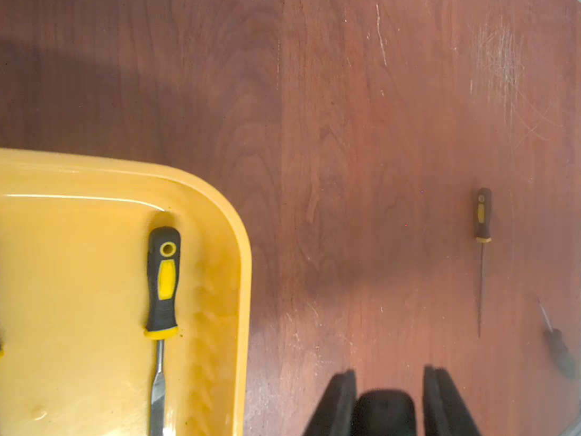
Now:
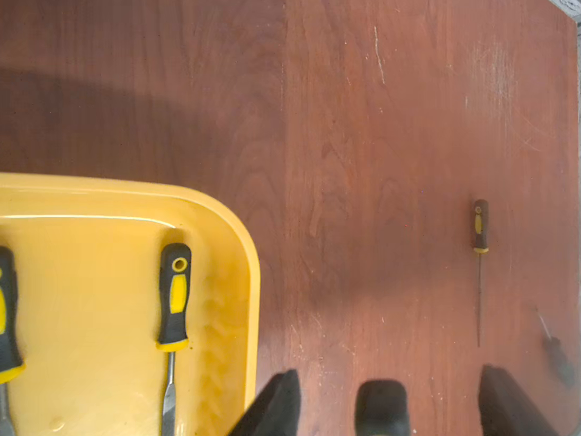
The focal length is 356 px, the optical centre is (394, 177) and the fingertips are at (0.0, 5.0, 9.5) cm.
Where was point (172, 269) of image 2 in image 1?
[160, 253]
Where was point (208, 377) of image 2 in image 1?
[199, 366]
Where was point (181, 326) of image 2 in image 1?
[170, 313]
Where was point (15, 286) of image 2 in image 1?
out of view
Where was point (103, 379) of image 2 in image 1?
[87, 367]
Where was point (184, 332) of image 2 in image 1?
[173, 319]
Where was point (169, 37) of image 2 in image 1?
[157, 8]
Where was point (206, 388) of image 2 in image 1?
[197, 377]
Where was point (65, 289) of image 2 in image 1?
[46, 273]
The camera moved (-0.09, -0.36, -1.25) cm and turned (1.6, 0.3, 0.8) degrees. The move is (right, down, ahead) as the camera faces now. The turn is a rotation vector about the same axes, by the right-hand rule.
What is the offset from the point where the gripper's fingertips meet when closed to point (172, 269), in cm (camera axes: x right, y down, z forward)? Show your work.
Match in image 1: (160, 253)
Lens distortion: small
Without the rotation = (160, 253) rotated by (-1.6, -0.3, -0.8) degrees = (157, 267)
Parallax in x = 157 − 172 = -15 px
Pixels from centre = 157 − 394 = -237 px
Depth = (focal length × move right − pixels from centre × move ahead) ÷ parallax = (356 × (-0.09) − (-237) × (-1.25)) ÷ (-15) = (-32.04 − 296.25) ÷ (-15) = -328.29 ÷ (-15) = 21.9 cm
Right of the camera ≈ -13.7 cm
Down from the camera ≈ 5.3 cm
From the fingertips = (right, down, depth) − fingertips = (-13.7, 5.3, 21.9) − (0.0, 5.0, 9.5) = (-13.7, 0.3, 12.4) cm
Between the fingers? no
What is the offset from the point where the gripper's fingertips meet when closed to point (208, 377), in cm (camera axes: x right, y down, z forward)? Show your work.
Match in image 1: (199, 366)
Lens distortion: small
Without the rotation = (199, 366) rotated by (-1.6, -0.3, -0.8) degrees = (196, 382)
Parallax in x = 196 − 208 = -12 px
Pixels from centre = 196 − 394 = -198 px
Depth = (focal length × move right − pixels from centre × move ahead) ÷ parallax = (356 × (-0.09) − (-198) × (-1.25)) ÷ (-12) = (-32.04 − 247.5) ÷ (-12) = -279.54 ÷ (-12) = 23.3 cm
Right of the camera ≈ -12.2 cm
Down from the camera ≈ 12.3 cm
From the fingertips = (right, down, depth) − fingertips = (-12.2, 12.3, 23.3) − (0.0, 5.0, 9.5) = (-12.2, 7.3, 13.8) cm
Between the fingers? no
